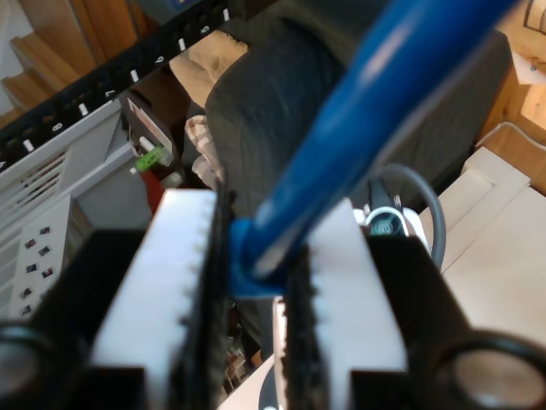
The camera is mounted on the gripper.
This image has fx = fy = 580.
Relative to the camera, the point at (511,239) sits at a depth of 1.774m.
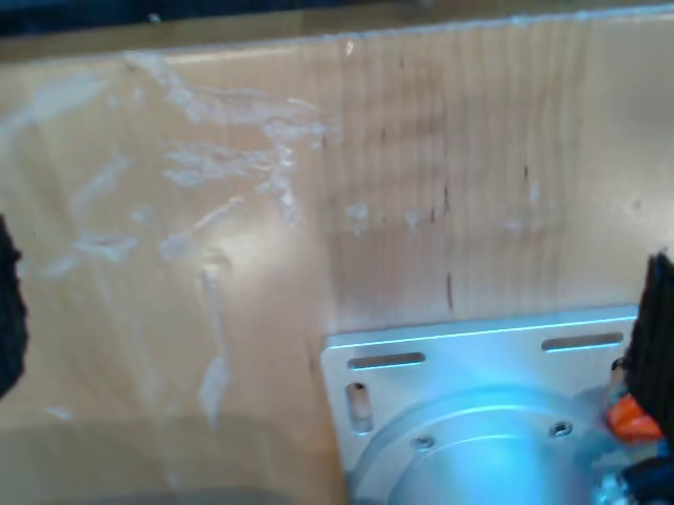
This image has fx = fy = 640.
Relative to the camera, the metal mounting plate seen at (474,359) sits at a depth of 0.244m.
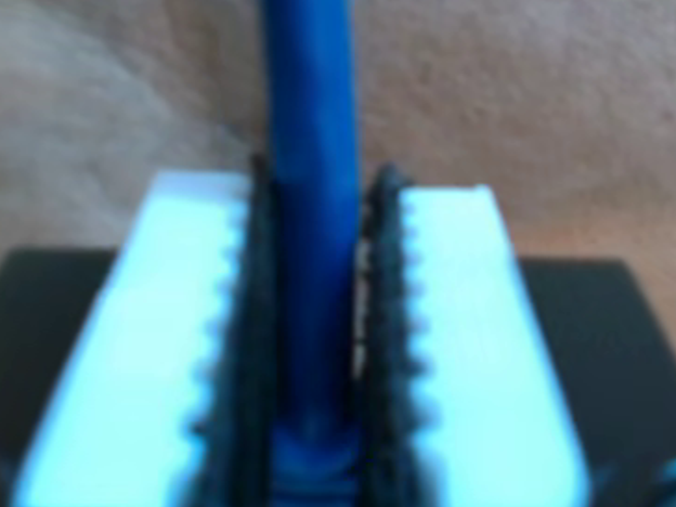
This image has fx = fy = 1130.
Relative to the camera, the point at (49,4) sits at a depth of 0.100m.
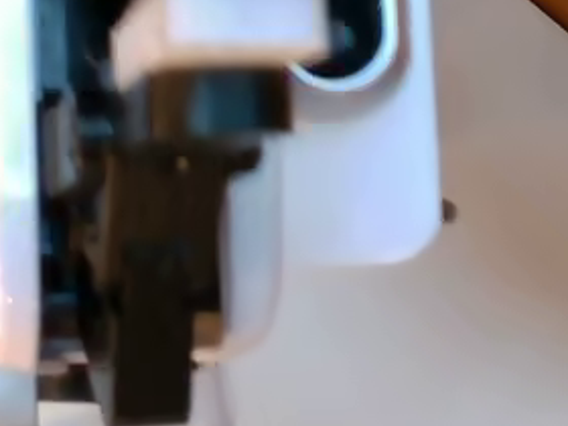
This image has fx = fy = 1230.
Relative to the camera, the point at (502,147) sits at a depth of 1.837m.
